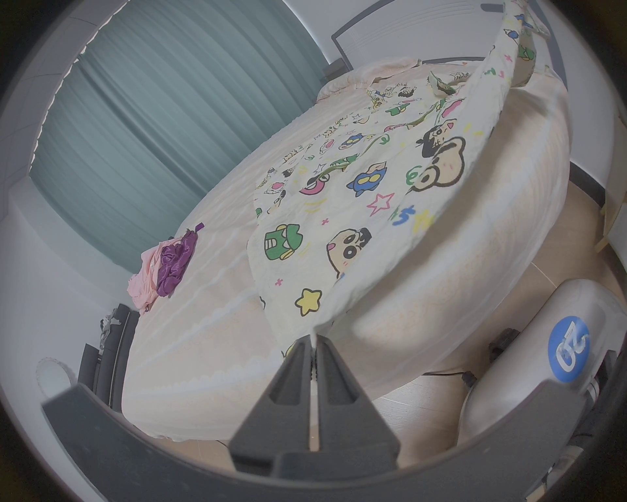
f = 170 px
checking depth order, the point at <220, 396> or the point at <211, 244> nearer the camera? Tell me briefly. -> The point at <220, 396>, I think.
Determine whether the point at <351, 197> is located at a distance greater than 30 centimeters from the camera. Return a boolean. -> false
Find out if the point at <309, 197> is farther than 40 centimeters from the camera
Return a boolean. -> false
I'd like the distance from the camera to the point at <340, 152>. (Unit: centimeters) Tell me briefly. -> Roughly 25.8 centimeters.
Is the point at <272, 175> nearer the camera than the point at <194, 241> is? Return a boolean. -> true
